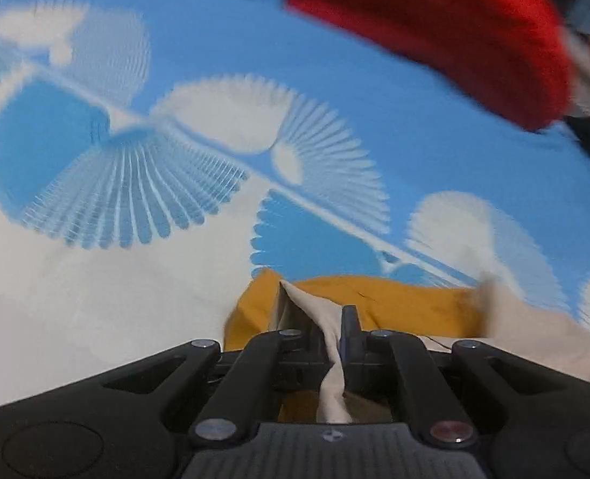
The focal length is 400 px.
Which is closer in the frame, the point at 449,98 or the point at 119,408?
the point at 119,408

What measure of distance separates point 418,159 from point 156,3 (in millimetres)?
456

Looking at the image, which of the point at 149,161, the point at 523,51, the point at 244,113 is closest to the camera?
the point at 149,161

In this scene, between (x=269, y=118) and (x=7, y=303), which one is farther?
(x=269, y=118)

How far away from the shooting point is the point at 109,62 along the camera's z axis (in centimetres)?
41.9

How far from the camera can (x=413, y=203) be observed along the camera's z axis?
0.470 meters

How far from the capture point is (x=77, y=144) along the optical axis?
348 millimetres

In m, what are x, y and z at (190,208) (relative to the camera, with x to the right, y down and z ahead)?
(-0.095, -0.028, 0.360)

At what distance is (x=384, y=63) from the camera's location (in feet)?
2.096

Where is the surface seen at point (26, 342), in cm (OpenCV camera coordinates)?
(-20.0, 7.8, 24.4)

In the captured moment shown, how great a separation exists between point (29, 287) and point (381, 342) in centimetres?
28.2

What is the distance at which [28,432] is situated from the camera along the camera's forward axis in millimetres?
54

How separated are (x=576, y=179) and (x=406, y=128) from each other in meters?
0.470

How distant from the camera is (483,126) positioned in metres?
0.652

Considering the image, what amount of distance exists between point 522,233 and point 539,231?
4.9 centimetres

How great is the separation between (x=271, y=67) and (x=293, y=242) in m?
0.277

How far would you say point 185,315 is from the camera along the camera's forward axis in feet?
1.003

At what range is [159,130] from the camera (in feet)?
1.293

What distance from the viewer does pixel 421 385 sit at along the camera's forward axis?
0.246 feet

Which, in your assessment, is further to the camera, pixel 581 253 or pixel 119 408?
pixel 581 253

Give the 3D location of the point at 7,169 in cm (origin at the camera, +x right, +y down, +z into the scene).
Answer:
(-27.2, -6.0, 30.5)

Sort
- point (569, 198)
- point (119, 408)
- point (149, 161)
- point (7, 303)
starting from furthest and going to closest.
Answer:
point (569, 198)
point (149, 161)
point (7, 303)
point (119, 408)

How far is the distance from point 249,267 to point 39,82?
32.2 centimetres
